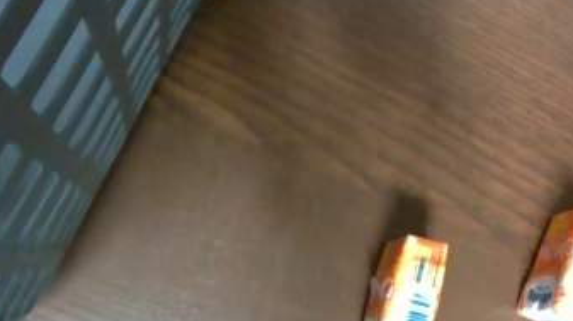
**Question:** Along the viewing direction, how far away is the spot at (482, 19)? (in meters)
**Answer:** 0.384 meters

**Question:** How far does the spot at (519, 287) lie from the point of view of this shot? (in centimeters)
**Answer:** 34.7 centimeters

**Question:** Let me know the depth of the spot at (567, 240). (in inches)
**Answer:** 12.5 inches

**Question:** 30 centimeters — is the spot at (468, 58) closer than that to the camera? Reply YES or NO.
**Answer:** NO

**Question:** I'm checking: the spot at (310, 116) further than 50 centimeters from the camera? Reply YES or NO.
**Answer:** NO

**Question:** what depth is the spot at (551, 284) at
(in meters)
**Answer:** 0.310 meters

